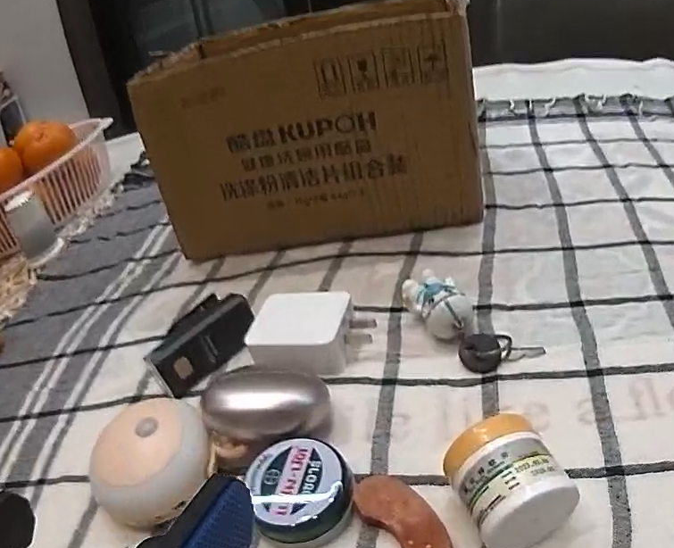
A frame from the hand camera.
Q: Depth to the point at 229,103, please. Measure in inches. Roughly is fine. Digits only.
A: 14
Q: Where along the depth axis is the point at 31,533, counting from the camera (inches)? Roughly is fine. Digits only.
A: 5
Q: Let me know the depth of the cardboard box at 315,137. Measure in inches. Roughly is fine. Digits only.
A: 14
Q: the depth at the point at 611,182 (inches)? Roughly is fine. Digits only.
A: 15
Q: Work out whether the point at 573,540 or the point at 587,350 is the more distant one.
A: point at 587,350
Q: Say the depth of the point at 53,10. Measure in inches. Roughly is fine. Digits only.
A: 62
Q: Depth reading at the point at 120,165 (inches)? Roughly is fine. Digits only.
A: 29
